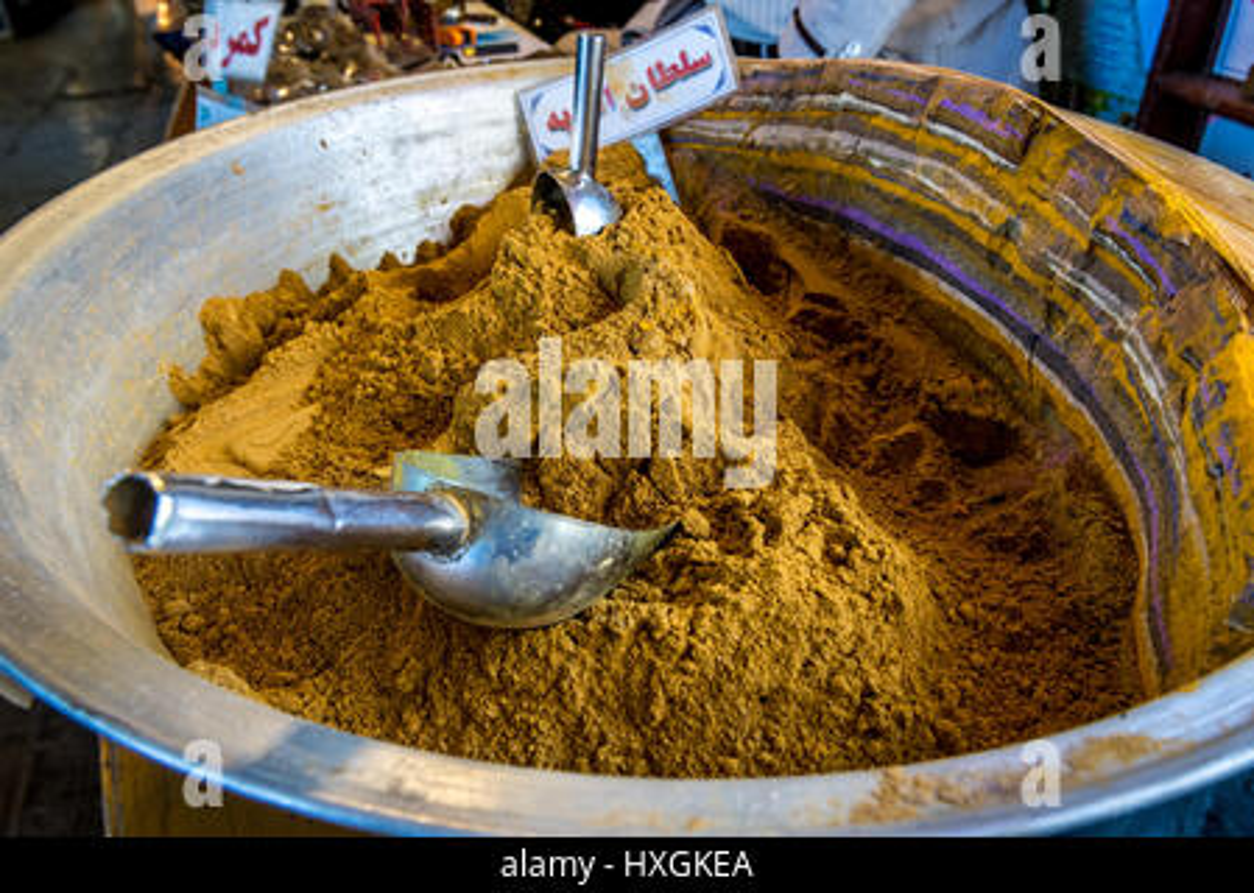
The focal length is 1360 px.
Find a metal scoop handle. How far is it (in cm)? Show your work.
Location: (275, 517)
Endpoints: (107, 509), (467, 523)
Size in the image = √((467 - 107)² + (523 - 509)²) = 360 px
Actual size ≈ 13.1 cm
Depth = focal length × actual size / size in the image = 1360 × 13.1 / 360 = 49.5 cm
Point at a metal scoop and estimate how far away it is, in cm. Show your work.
Location: (406, 520)
Endpoints: (104, 498), (640, 559)
Size in the image = √((640 - 104)² + (559 - 498)²) = 539 px
Actual size ≈ 24.1 cm
Depth = focal length × actual size / size in the image = 1360 × 24.1 / 539 = 60.8 cm
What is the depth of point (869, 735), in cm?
60.7
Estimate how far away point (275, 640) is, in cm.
68.3
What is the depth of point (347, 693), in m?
0.640
